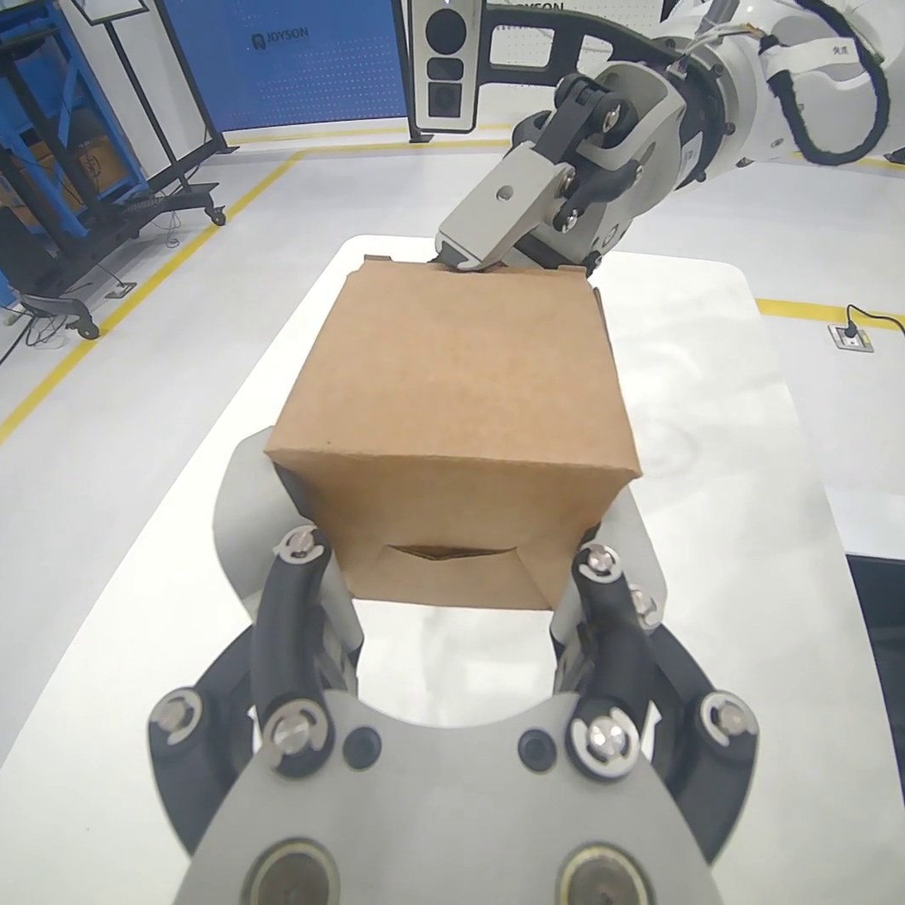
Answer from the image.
Operator: Would you mind estimating how wide the carton near (452, 377) is? Roughly is fine.
Robot: 3 inches
Operator: Need depth of the carton near (452, 377) from the camera. Roughly is fine.
Robot: I'd estimate 4 inches.
